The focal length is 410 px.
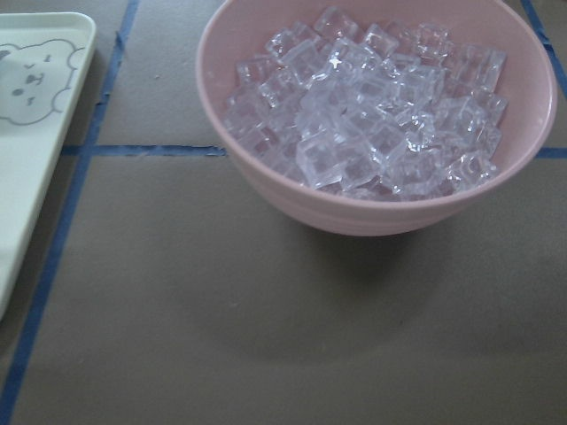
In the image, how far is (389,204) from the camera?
19.0cm

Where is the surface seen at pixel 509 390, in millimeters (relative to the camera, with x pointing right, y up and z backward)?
(130, -101, -236)

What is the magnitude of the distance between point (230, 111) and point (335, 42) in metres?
0.098

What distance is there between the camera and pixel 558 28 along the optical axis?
0.395 metres

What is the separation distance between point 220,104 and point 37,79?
207mm

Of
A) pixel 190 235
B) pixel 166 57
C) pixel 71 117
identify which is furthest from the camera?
pixel 166 57

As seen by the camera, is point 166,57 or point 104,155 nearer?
point 104,155

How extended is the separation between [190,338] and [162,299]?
0.032 m

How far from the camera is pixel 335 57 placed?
28.5cm

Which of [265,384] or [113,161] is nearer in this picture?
[265,384]

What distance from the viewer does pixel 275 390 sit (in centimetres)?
23.6

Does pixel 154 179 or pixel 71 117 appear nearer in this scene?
pixel 154 179

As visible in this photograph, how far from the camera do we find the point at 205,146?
32.4cm

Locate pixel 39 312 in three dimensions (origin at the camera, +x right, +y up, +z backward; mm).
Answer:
(-154, -61, -259)

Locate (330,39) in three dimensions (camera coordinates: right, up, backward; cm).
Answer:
(3.4, 12.8, -30.0)

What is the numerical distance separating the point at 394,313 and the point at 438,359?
3.5 centimetres

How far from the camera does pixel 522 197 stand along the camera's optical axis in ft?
0.990

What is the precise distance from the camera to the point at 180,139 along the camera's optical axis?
0.327 meters

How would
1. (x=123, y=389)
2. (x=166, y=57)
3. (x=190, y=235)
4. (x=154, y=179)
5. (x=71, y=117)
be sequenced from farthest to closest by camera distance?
(x=166, y=57), (x=71, y=117), (x=154, y=179), (x=190, y=235), (x=123, y=389)

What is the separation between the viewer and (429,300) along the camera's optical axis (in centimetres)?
26.3

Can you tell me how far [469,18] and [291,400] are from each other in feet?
0.888

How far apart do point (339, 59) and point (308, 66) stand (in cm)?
2.2

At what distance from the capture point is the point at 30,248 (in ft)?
0.918
